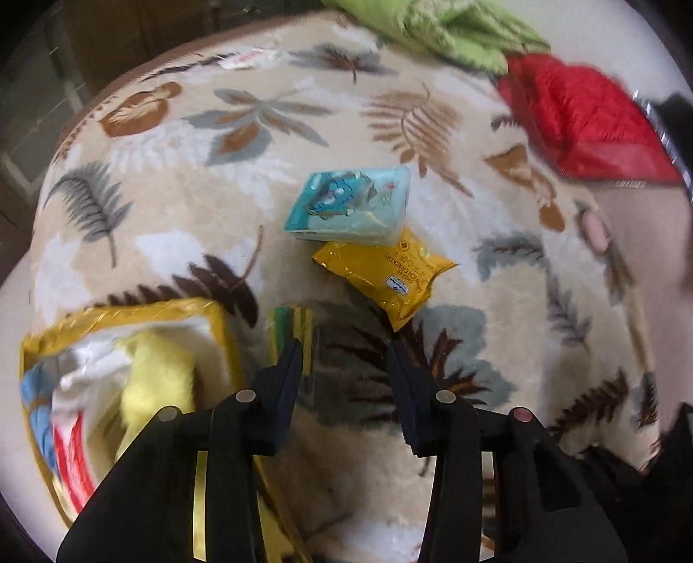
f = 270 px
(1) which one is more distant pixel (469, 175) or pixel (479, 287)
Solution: Pixel (469, 175), it's more distant.
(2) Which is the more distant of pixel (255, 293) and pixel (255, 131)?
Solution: Pixel (255, 131) is the more distant one.
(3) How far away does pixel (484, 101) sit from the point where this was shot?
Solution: Pixel (484, 101) sits about 29.0 centimeters away.
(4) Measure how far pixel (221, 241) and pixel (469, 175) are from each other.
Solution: Close to 23.8 centimeters.
